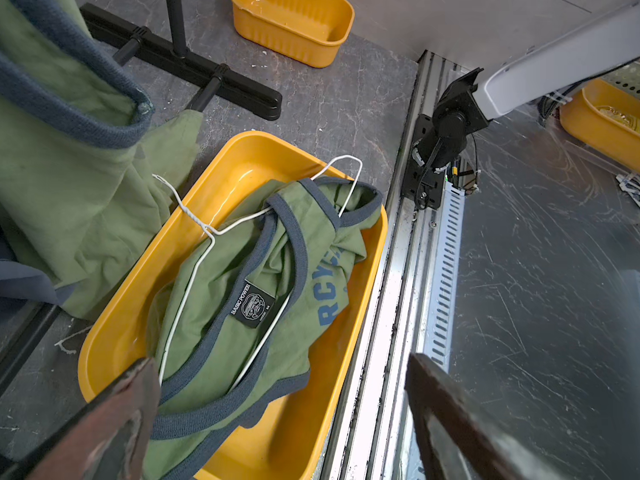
> Give the horizontal offset in the image from the fingertips to the yellow tray at (272, 450). [inches]
Left 0.4 inches
> Where is the yellow tray at (272, 450) vertically relative to where my hand is pointing, in the wrist camera image in inches?
Down 10.7 inches
> What forward distance along the tool axis separates the fingertips from the yellow tray at (272, 450) in inches?
Around 4.3 inches
